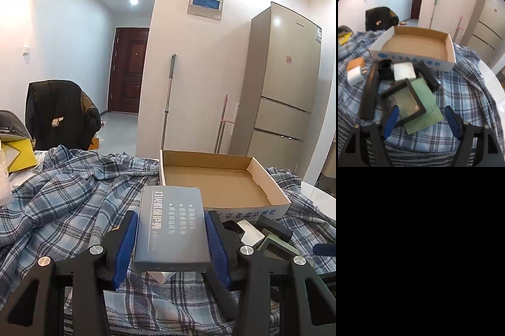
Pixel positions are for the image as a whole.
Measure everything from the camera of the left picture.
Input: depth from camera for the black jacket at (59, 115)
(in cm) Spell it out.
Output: one hundred twenty centimetres
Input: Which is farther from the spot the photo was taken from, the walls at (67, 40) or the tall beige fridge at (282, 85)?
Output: the walls
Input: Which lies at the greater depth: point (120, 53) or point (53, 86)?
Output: point (120, 53)
